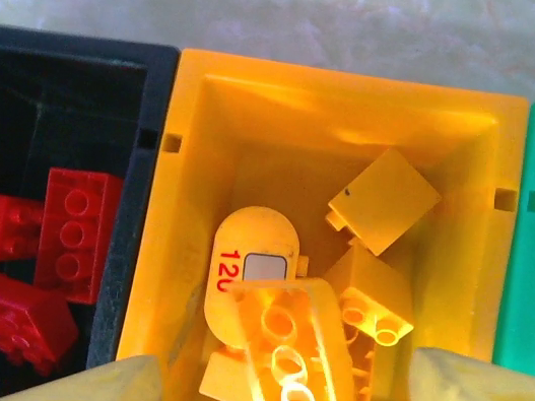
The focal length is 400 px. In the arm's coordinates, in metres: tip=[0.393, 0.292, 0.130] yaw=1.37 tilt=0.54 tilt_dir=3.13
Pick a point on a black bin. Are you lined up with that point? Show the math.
Black bin: at (11, 104)
Where the gripper would land: (309, 308)
Error right in the image ≈ -0.152 m
Error up in the image ≈ 0.110 m
Image right, in the arm's axes = (cos(yaw), sin(yaw)) = (cos(1.37), sin(1.37)) = (0.199, 0.980)
Image up, in the arm's axes = (-sin(yaw), cos(yaw)) = (-0.980, 0.199)
Move = error right * image right + error up * image up = -0.152 * (0.199, 0.980) + 0.110 * (-0.980, 0.199) = (-0.138, -0.127) m
Goal = tip + move = (0.393, 0.292) + (-0.138, -0.127) = (0.255, 0.165) m
Distance to move = sqrt((-0.138)^2 + (-0.127)^2) = 0.188 m
Lined up (within 0.02 m)? 0.188 >= 0.02, so no
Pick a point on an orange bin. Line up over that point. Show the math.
Orange bin: at (194, 104)
Where the gripper would land: (309, 308)
Error right in the image ≈ -0.033 m
Error up in the image ≈ 0.080 m
Image right, in the arm's axes = (cos(yaw), sin(yaw)) = (cos(1.37), sin(1.37)) = (0.199, 0.980)
Image up, in the arm's axes = (-sin(yaw), cos(yaw)) = (-0.980, 0.199)
Move = error right * image right + error up * image up = -0.033 * (0.199, 0.980) + 0.080 * (-0.980, 0.199) = (-0.085, -0.016) m
Goal = tip + move = (0.393, 0.292) + (-0.085, -0.016) = (0.308, 0.276) m
Distance to move = sqrt((-0.085)^2 + (-0.016)^2) = 0.086 m
Lined up before the move (within 0.02 m)? 0.086 >= 0.02, so no
